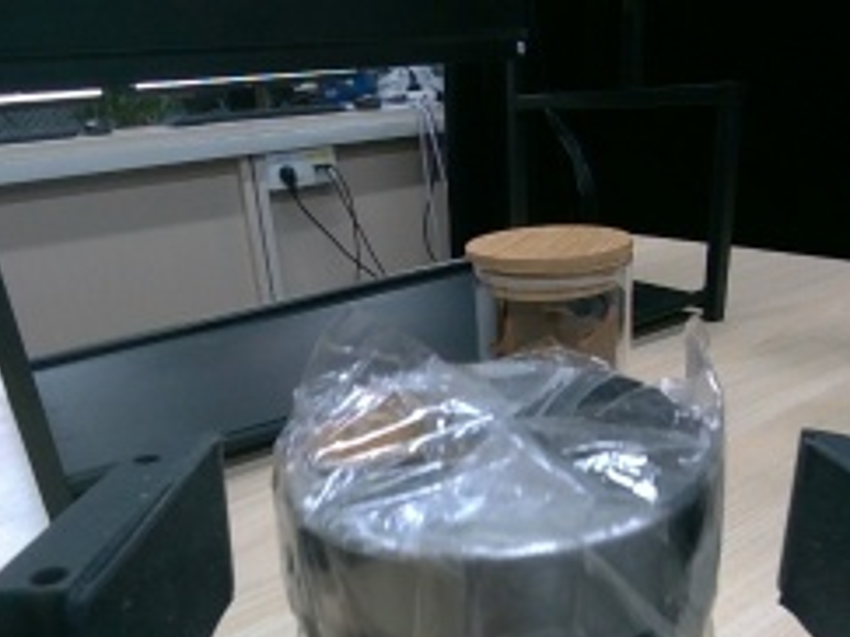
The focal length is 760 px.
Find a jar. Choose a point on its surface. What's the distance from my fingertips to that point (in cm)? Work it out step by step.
Where the fingertips would meet: pixel (511, 470), depth ≈ 11.4 cm
Jar: pixel (501, 509), depth ≈ 7.8 cm
Ahead = object depth - fingertip depth = 7.8 - 11.4 = -3.6 cm
Right of the fingertips ≈ -0.4 cm
Down from the fingertips ≈ 0.2 cm
Distance = sqrt(ahead^2 + right^2 + down^2) = sqrt((-3.6)^2 + (-0.4)^2 + 0.2^2) = 3.6 cm
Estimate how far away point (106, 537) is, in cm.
7.4
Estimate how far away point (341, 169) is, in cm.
185.6
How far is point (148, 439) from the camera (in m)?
0.35
